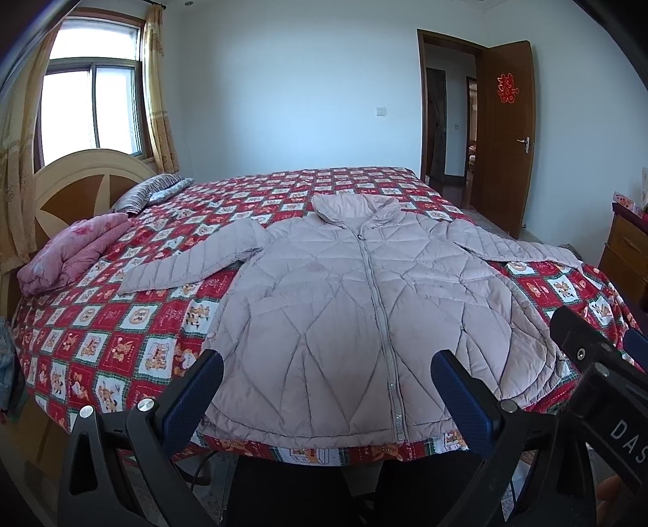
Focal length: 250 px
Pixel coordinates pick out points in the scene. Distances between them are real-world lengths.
How far is the spot at pixel x=403, y=159 located from the spot at pixel x=254, y=167? Reply in plain English.
They're about 1.48 m apart.
Measure the spot at pixel x=287, y=83 to the spot at pixel x=270, y=239, straight line. Reply in plain English.
About 2.06 m apart.
Depth of the spot at pixel x=445, y=390 from the viewer? Reply in plain English.
I'd say 0.09 m.
Which sits in front relative to the camera, the spot at pixel x=270, y=239 or the spot at pixel x=157, y=113? Reply in plain English.
The spot at pixel x=270, y=239 is closest.
Am I right that the spot at pixel x=287, y=83 is closer to the camera than the spot at pixel x=403, y=159, or not? Return a boolean.
true
Find the real distance, not the image one, between the spot at pixel x=445, y=390 and the spot at pixel x=157, y=113. Reply in plain English.
Roughly 2.42 m.
